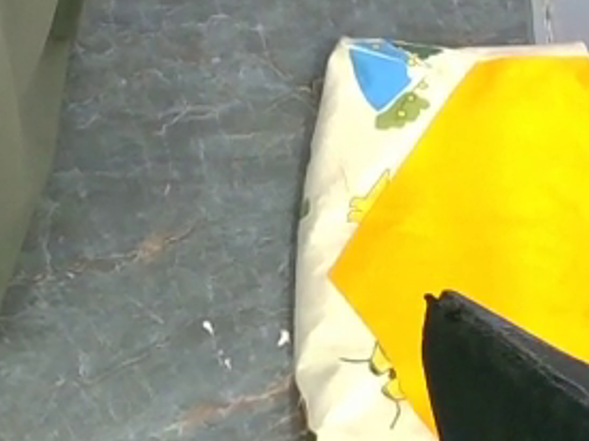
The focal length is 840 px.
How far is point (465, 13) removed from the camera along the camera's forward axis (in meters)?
0.608

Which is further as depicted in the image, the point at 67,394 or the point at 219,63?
the point at 219,63

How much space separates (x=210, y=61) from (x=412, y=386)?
0.766 ft

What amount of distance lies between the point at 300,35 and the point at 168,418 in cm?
26.2

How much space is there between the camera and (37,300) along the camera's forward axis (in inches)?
18.08

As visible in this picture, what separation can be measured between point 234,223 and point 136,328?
0.089 metres

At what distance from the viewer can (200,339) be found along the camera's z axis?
1.598 feet

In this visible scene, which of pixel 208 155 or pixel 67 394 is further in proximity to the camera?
pixel 208 155

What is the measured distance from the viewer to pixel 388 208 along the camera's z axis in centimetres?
50.2

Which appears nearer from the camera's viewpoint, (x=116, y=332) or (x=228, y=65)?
(x=116, y=332)

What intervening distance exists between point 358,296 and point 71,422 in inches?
6.93

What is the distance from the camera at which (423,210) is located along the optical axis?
19.91 inches

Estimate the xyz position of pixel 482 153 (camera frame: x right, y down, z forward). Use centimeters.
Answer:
(11.2, -4.1, 52.2)

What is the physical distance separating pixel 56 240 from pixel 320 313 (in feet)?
0.516

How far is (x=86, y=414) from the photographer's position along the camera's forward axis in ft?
1.492

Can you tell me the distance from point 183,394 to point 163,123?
0.165m

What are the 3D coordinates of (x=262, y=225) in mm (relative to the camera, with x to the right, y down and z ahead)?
(-21, 3, 517)

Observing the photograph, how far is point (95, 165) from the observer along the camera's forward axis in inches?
19.24

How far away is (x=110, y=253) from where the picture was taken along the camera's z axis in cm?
48.0

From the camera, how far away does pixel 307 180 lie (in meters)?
0.520

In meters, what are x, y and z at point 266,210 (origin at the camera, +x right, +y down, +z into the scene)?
(-0.018, -0.006, 0.520)
